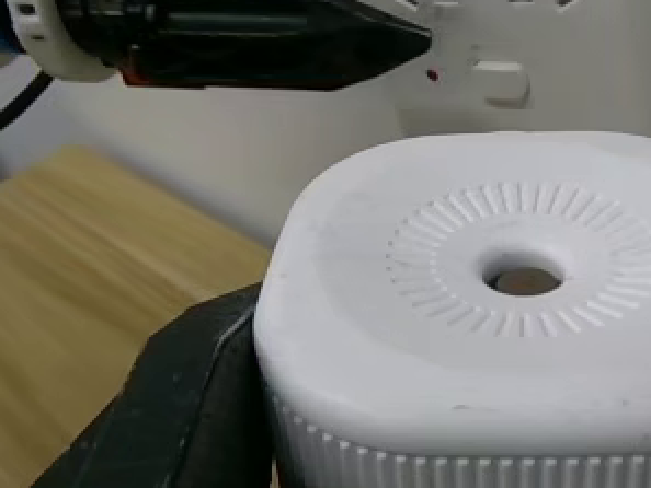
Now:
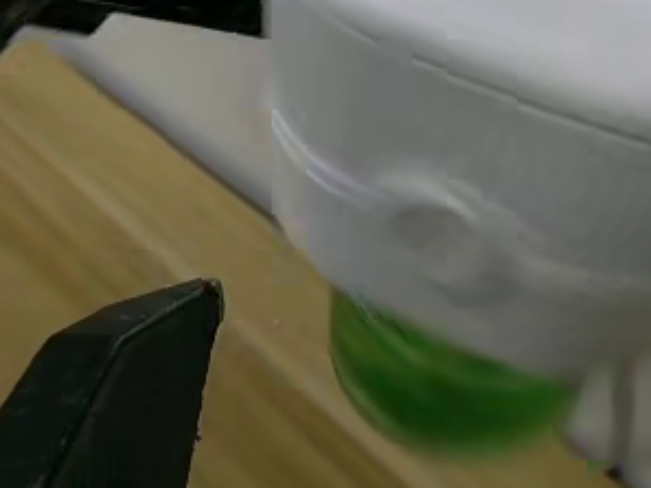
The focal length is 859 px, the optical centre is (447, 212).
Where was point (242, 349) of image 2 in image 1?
hidden
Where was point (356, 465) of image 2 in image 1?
hidden
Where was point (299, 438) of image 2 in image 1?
hidden
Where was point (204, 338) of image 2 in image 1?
on the gripper
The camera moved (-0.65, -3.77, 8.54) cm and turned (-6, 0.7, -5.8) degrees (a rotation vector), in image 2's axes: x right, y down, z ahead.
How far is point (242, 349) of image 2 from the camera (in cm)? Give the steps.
Same point in image 1: hidden, so can't triangulate
Depth by eye ≈ 38.7 cm
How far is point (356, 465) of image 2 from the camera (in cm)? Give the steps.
Same point in image 1: hidden, so can't triangulate
Depth by eye ≈ 34.8 cm
